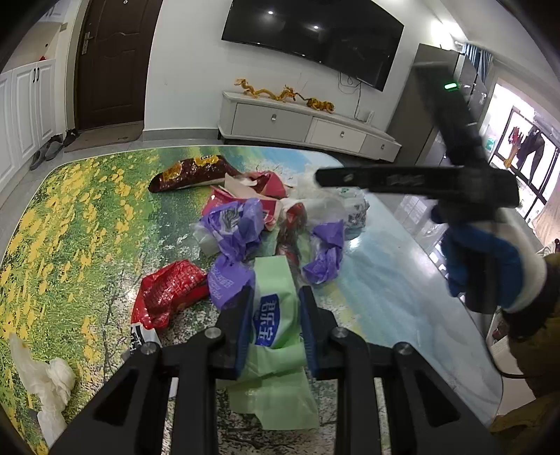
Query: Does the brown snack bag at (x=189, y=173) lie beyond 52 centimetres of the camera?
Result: No.
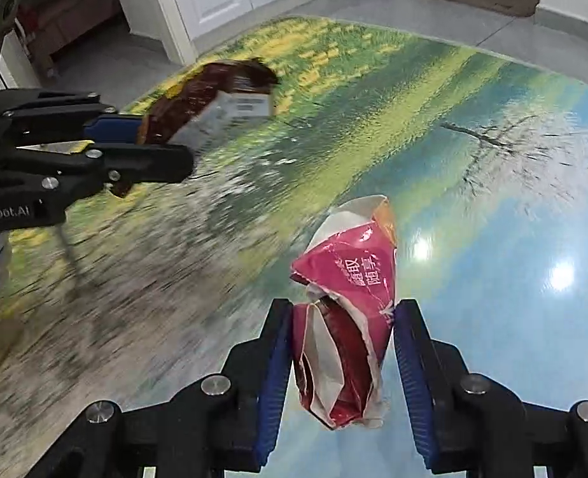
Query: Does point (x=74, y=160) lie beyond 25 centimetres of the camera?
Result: No.
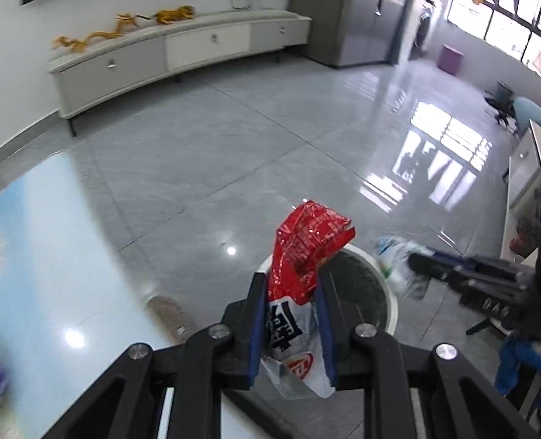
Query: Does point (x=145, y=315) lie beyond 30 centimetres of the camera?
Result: No.
